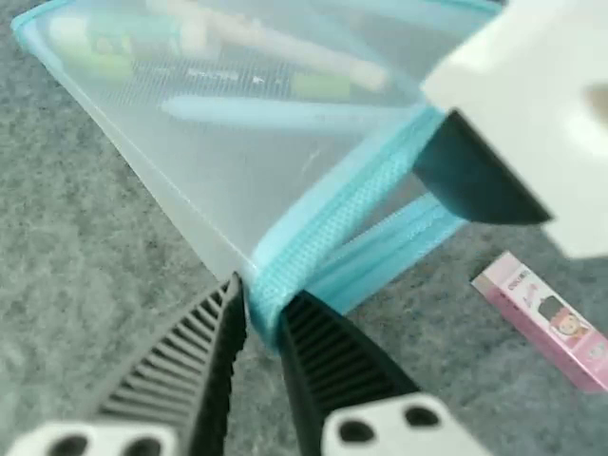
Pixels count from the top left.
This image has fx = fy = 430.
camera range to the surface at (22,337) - 6.4 inches
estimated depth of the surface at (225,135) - 6.7 inches
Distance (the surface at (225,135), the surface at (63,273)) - 3.3 inches
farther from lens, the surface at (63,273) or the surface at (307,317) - the surface at (63,273)
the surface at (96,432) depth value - 2.5 inches
